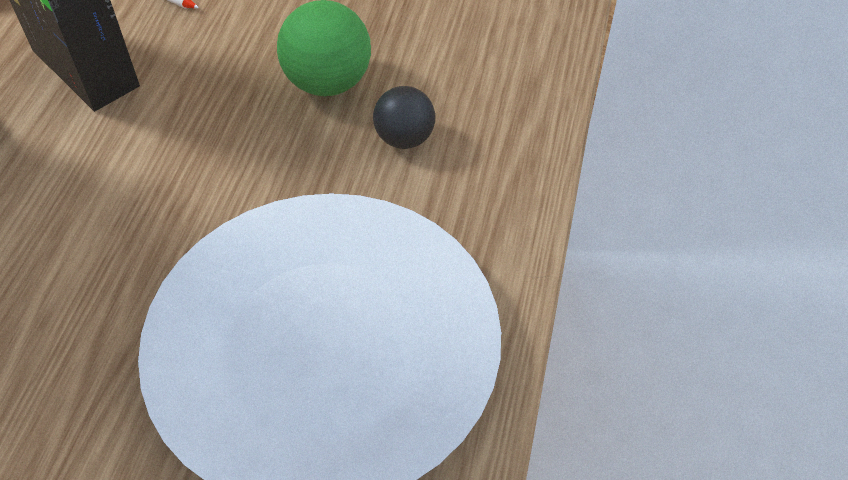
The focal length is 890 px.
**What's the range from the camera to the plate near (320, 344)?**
Approx. 526 mm.

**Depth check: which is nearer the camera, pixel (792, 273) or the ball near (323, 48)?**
The ball near (323, 48).

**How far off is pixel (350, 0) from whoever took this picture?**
Approx. 717 mm.

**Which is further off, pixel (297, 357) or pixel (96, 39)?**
Pixel (96, 39).

